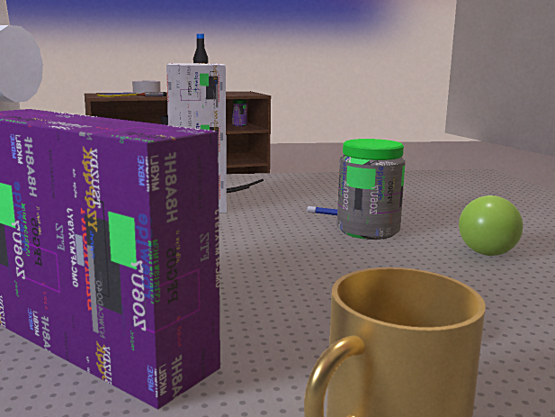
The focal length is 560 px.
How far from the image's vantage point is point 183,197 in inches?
13.25

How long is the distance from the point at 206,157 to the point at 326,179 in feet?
2.171

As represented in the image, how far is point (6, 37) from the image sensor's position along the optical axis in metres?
0.685

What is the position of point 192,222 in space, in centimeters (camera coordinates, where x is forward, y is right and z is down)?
(34.7, -5.3, 0.8)

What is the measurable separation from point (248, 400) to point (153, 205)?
14.3cm

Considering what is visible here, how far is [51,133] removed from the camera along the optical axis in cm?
35.6

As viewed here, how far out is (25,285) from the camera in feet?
1.361

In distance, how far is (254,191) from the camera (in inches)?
35.57

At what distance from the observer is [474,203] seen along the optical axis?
618 millimetres

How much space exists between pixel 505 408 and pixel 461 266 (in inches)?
9.94

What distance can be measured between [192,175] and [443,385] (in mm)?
183

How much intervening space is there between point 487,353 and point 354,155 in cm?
29.7

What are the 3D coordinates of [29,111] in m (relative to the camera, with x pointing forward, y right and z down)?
(0.449, -0.201, -0.079)

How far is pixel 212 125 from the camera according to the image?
0.744 meters

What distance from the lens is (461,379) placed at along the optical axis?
0.295m

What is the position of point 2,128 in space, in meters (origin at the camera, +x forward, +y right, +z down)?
(0.389, -0.193, -0.056)

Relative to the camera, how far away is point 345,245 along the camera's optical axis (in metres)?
0.657
